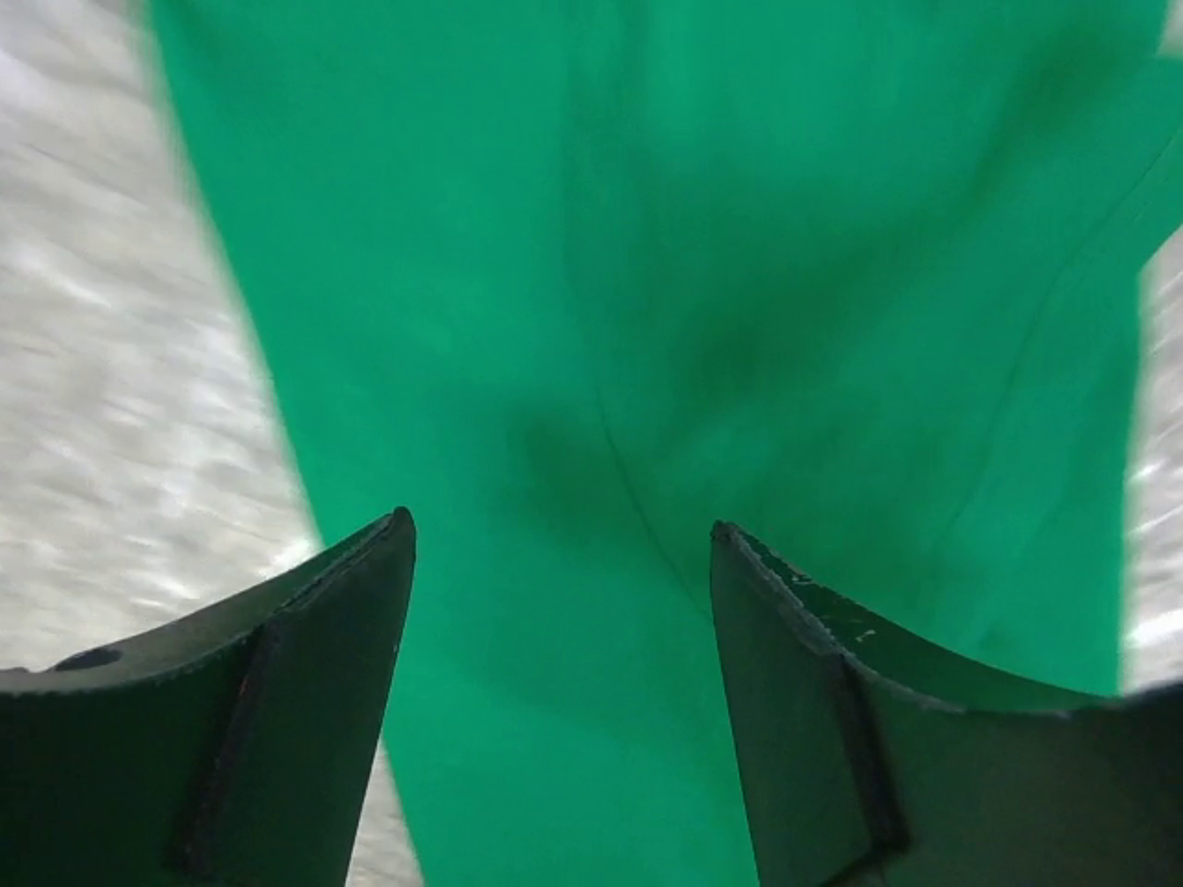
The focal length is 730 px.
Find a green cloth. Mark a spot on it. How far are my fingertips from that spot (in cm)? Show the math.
Where the fingertips would meet: at (560, 534), depth ≈ 14.9 cm
Green cloth: at (605, 276), depth ≈ 18.4 cm
Ahead = object depth − fingertip depth = 18.4 − 14.9 = 3.5 cm
Right of the fingertips ≈ 1.0 cm
Down from the fingertips ≈ -6.1 cm
Distance = √(ahead² + right² + down²) = √(3.5² + 1.0² + (-6.1)²) = 7.1 cm
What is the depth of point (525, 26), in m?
0.170
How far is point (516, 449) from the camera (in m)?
0.198
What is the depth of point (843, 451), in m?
0.196
